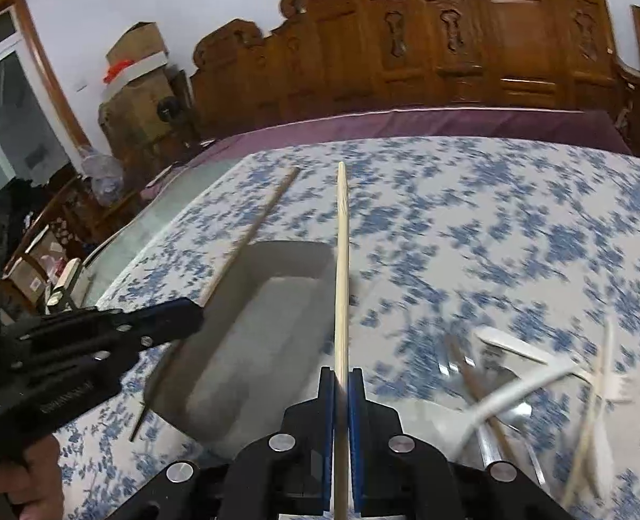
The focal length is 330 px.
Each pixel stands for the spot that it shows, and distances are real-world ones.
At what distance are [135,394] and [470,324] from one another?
37.1 cm

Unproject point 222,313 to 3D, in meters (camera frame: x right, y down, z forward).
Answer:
(-0.104, 0.055, 0.337)

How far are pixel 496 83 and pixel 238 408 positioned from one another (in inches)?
47.17

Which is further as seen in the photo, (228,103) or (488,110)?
(228,103)

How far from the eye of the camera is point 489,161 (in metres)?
0.442

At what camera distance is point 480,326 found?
0.246 metres

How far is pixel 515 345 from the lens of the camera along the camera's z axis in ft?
0.708

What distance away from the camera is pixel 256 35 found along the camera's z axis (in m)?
1.329

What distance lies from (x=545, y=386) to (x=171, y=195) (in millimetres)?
916

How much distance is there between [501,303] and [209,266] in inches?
15.24

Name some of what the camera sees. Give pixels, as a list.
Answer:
- pale chopstick (341, 259)

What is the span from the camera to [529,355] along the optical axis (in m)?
0.205

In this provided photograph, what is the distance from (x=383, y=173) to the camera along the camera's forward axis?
0.502 m

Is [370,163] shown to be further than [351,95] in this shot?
No

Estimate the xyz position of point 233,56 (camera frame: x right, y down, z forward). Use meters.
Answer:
(-0.471, -1.096, 1.461)

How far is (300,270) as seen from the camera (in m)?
0.358

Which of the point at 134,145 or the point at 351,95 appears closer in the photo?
the point at 351,95

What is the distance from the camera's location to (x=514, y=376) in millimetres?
202
